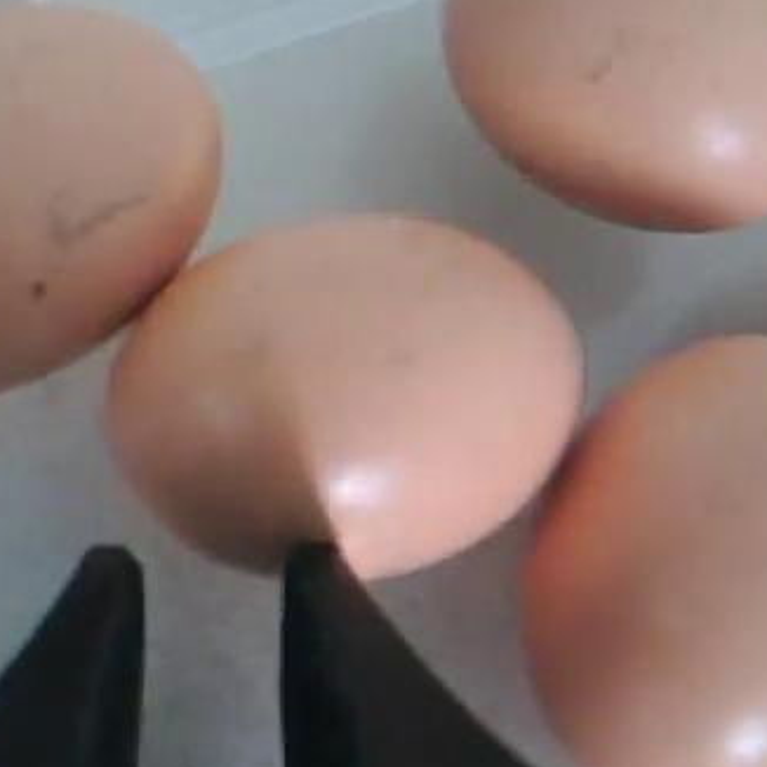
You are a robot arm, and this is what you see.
finger alignment to the brown egg at pixel [641, 50]: Right 5 cm, up 5 cm
remaining fingertip advance to the brown egg at pixel [641, 50]: 4 cm
